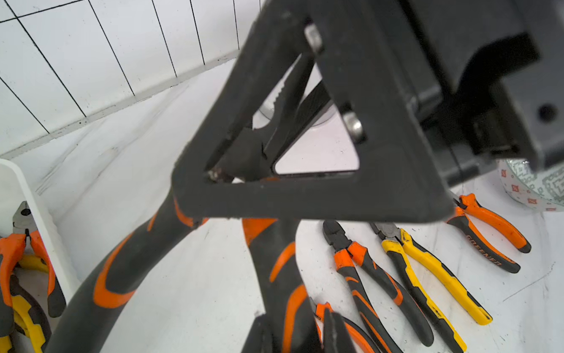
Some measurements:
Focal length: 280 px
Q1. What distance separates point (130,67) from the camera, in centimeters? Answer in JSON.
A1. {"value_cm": 45.6}

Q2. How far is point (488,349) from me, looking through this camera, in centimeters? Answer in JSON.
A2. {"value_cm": 29.1}

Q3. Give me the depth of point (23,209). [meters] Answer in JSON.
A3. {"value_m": 0.338}

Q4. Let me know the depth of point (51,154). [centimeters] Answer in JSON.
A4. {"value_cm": 39.1}

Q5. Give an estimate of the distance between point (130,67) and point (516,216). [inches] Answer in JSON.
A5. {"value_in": 23.6}

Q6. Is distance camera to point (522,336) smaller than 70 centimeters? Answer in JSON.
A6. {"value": true}

